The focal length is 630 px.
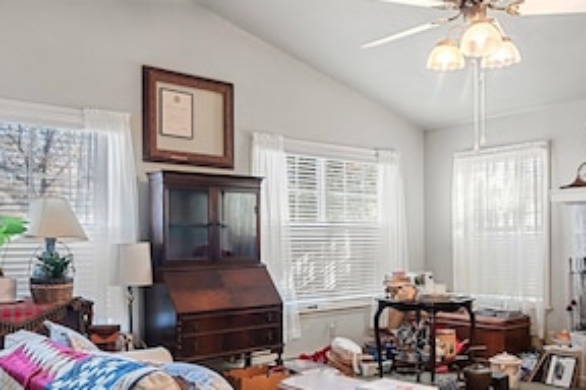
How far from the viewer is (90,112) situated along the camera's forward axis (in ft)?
14.9

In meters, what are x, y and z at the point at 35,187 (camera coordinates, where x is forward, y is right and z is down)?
(4.35, -1.76, -0.03)

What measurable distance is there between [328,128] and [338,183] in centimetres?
53

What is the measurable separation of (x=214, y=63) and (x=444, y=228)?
121 inches

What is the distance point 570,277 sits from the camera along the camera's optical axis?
567 cm

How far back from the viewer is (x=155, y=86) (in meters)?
4.91

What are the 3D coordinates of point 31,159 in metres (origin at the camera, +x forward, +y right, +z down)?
(4.36, -1.77, -0.22)

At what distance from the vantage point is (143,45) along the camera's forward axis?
492 cm

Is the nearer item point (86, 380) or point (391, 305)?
point (86, 380)

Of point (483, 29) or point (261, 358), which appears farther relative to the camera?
point (261, 358)

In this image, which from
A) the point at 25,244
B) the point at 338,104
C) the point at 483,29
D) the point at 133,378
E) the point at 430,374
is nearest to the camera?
the point at 133,378

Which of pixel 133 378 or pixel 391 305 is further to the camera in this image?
pixel 391 305

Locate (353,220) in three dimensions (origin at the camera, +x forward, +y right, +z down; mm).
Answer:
(6288, 602, 277)

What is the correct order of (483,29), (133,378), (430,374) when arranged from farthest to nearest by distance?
1. (430,374)
2. (483,29)
3. (133,378)

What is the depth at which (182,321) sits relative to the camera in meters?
4.27

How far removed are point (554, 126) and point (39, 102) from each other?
14.4ft

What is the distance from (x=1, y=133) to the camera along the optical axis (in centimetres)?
426

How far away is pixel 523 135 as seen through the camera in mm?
6131

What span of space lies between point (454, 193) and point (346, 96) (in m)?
1.54

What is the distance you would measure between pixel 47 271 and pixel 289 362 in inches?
86.1

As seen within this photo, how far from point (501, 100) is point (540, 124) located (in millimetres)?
443

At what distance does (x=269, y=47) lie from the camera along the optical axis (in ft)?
18.8

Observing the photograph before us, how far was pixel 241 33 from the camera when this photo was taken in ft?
18.2
